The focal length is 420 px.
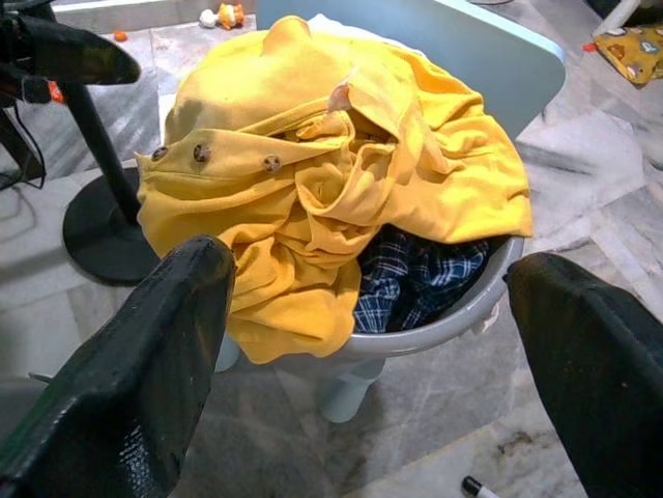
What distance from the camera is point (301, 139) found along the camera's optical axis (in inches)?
11.33

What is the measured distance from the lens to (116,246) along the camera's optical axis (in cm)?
92.0

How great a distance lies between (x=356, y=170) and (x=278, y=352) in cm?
13.4

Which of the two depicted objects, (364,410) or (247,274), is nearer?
(247,274)

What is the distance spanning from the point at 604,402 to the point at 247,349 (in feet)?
0.81

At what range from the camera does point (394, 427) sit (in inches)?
34.15

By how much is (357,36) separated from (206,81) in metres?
0.18

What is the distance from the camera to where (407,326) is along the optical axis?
36.1cm

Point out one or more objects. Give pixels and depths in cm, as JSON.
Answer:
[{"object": "grey basin", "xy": [471, 306], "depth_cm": 36.1}]

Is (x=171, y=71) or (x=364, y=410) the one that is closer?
(x=364, y=410)

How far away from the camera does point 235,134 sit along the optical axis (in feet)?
0.93

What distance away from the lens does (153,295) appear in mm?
70

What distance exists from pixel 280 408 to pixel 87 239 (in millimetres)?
552

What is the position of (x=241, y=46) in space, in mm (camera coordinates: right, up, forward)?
(-71, 160, 336)

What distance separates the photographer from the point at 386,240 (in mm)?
350

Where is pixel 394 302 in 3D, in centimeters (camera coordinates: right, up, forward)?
(5.4, -4.7, 35.9)

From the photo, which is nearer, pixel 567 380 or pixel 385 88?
pixel 567 380

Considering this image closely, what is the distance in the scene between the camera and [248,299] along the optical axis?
0.27 metres
